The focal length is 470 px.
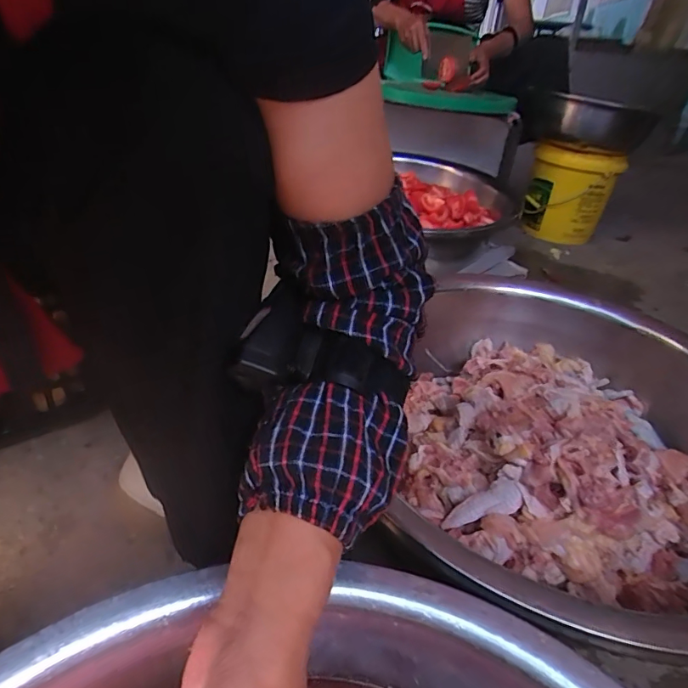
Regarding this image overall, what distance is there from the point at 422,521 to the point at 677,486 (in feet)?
1.43

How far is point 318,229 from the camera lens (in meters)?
0.27

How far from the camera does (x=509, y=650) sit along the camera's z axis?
12.28 inches

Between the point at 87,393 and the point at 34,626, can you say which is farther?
the point at 87,393

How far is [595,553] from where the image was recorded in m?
0.49

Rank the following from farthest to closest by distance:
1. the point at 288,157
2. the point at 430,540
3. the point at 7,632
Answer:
1. the point at 7,632
2. the point at 430,540
3. the point at 288,157

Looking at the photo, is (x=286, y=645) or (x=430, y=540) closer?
(x=286, y=645)

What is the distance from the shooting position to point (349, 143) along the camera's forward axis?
0.768ft

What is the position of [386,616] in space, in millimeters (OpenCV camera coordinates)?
(29, 187, 326)

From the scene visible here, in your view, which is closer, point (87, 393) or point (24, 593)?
point (24, 593)

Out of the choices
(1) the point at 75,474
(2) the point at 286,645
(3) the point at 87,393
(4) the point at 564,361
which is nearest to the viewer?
(2) the point at 286,645

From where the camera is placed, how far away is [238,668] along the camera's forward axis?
20.4 centimetres

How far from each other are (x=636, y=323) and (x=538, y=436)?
1.129ft

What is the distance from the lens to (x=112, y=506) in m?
0.56

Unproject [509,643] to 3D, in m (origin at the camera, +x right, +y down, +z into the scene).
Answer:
(0.109, 0.198, 0.314)

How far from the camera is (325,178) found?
24.0cm

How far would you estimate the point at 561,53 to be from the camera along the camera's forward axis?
60.01 inches

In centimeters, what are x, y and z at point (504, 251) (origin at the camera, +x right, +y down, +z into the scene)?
(43.0, -24.6, 126.8)

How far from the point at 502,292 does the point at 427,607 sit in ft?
1.95

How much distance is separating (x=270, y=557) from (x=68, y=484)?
1.520 ft

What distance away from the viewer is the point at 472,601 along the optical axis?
1.082 feet

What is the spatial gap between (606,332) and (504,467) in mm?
391

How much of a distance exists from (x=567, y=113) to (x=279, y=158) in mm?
1461
